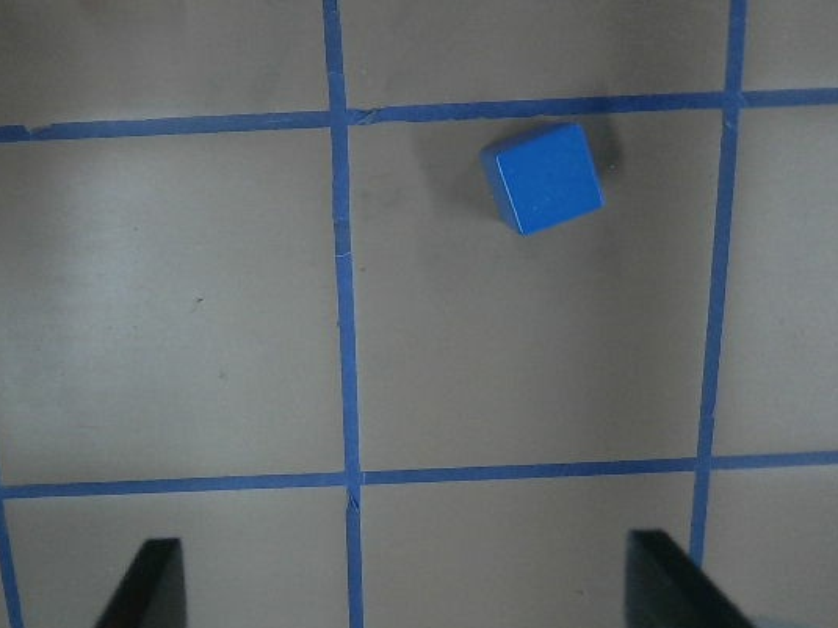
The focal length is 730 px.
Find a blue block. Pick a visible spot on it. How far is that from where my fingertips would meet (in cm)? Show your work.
Where the fingertips would meet: at (399, 550), depth ≈ 16.0 cm
Blue block: at (539, 171), depth ≈ 39.8 cm
Ahead = object depth − fingertip depth = 39.8 − 16.0 = 23.8 cm
Right of the fingertips ≈ 9.4 cm
Down from the fingertips ≈ -12.1 cm
Straight-line distance = √(ahead² + right² + down²) = √(23.8² + 9.4² + (-12.1)²) = 28.3 cm
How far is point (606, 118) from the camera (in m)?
0.442
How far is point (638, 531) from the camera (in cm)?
50.7
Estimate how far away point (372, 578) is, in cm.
51.5
